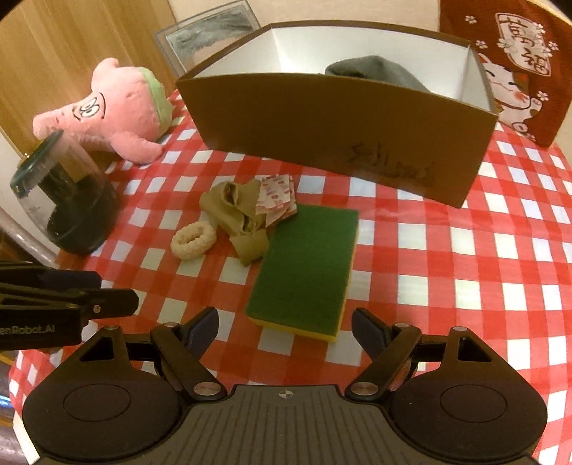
- deeper of the green-and-yellow sponge and the cream scrunchie: the cream scrunchie
- the green-and-yellow sponge measured width: 70 millimeters
- closest between the brown cardboard box and the grey cloth: the brown cardboard box
- more distant: the patterned packet or the pink plush toy: the pink plush toy
